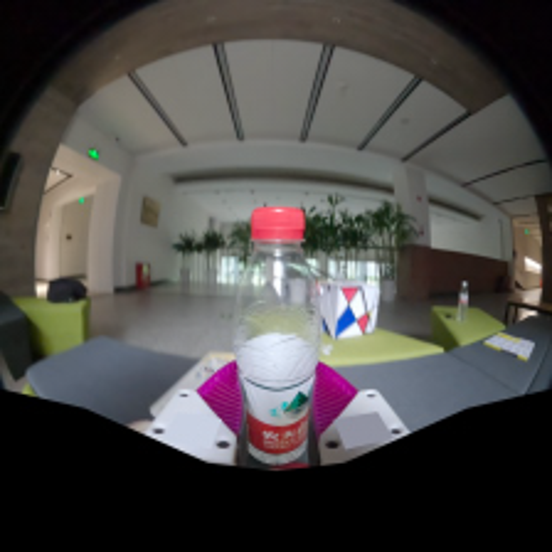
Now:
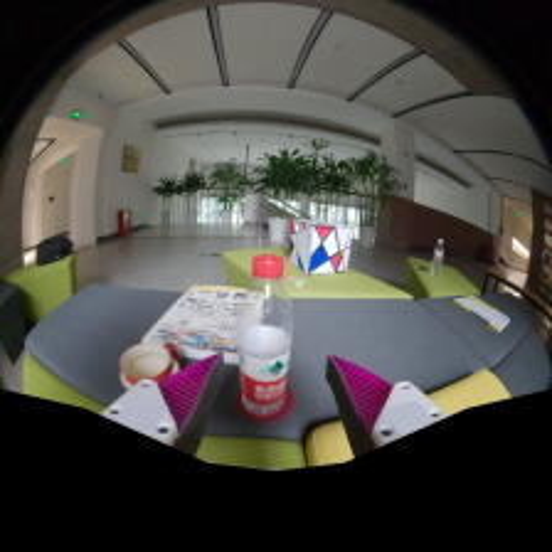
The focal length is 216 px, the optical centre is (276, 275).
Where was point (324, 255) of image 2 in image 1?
[351, 317]
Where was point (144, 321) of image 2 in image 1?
[154, 388]
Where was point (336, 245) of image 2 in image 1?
[363, 306]
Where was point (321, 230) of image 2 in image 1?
[348, 291]
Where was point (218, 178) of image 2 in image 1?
[237, 238]
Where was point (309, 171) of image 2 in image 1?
[327, 228]
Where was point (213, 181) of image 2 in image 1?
[232, 240]
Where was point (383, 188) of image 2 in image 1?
[400, 238]
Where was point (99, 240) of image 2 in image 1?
[117, 290]
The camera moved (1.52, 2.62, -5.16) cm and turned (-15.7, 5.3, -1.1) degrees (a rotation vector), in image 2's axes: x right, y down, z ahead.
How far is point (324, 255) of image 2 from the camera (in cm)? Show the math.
Match in image 1: (351, 317)
Lens distortion: small
Without the rotation = (351, 317) rotated by (15.7, -5.3, 1.1) degrees = (328, 258)
Shift in x = 328 − 324 = 4 px, too small to triangulate
Depth ≈ 89.3 cm
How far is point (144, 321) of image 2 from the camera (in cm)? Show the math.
Match in image 1: (154, 388)
Lens distortion: too large to triangulate
Depth ≈ 46.6 cm
